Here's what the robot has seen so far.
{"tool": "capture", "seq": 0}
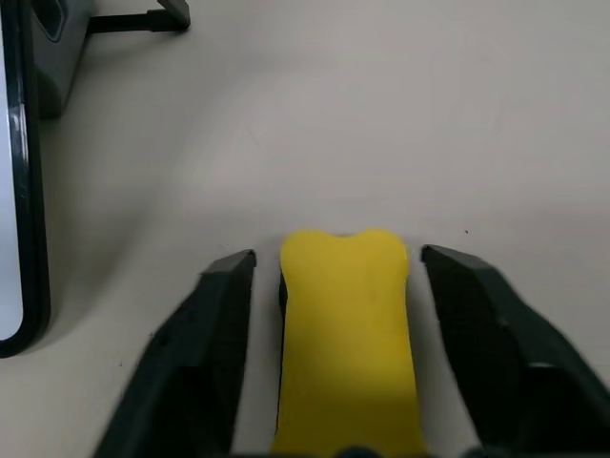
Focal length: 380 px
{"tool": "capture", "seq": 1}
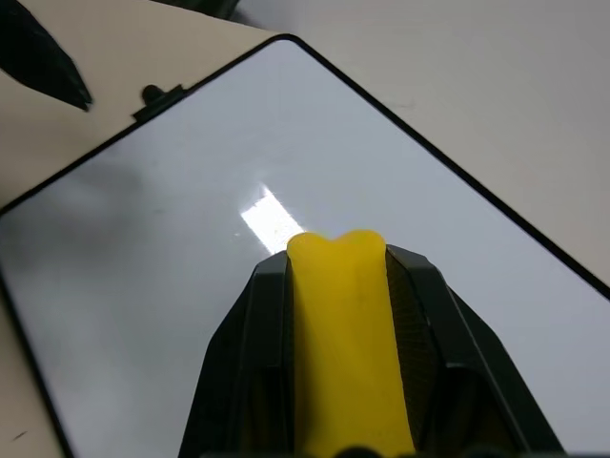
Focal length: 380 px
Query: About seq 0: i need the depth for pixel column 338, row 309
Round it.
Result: 4 inches
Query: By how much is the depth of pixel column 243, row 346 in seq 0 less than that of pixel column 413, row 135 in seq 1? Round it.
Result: 4 inches
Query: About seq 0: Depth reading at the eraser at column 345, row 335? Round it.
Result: 3 inches
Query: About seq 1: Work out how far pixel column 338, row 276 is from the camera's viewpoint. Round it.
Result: 4 inches
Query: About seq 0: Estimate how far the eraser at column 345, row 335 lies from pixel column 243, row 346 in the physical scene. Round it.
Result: 1 inch
